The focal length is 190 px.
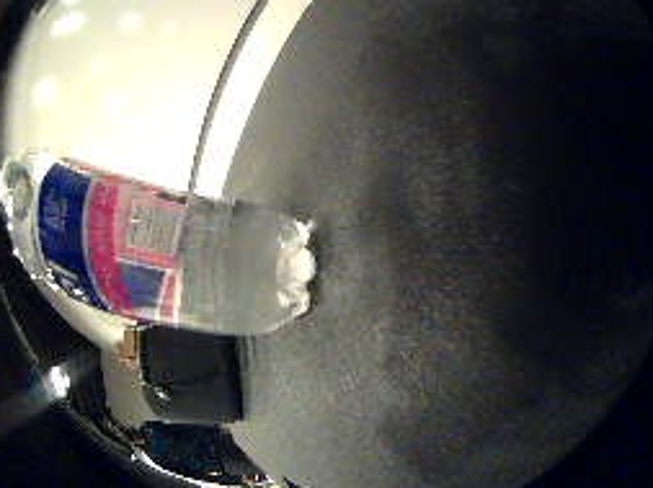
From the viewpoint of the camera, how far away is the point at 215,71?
0.43m

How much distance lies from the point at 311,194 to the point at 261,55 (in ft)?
2.30

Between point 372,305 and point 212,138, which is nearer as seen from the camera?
point 372,305

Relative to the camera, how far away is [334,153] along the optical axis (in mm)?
107

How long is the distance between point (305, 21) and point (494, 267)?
57.1 centimetres

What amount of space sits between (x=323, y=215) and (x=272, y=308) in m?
0.06

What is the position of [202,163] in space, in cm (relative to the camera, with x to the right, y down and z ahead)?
(-53.0, -30.1, 69.6)

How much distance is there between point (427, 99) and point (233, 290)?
109mm

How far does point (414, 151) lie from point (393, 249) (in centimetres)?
3.8

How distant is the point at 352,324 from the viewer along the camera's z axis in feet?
0.28

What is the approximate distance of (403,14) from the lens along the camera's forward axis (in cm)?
5.9

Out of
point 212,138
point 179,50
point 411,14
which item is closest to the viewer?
point 411,14

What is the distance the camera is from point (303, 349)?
0.12 metres

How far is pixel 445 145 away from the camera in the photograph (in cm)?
5.4

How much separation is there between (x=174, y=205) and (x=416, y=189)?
96 mm

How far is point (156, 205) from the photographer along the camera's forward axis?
0.06 metres

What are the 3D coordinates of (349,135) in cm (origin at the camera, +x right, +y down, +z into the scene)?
(1.3, -5.9, 9.7)

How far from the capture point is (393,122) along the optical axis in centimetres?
7.2

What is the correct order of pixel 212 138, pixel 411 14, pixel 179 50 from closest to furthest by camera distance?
pixel 411 14, pixel 179 50, pixel 212 138

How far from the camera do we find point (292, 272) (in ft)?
0.31

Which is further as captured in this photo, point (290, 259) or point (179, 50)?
point (179, 50)

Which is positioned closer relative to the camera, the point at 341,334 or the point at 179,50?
the point at 341,334

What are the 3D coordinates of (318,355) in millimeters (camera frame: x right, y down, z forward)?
(-4, 60, 103)
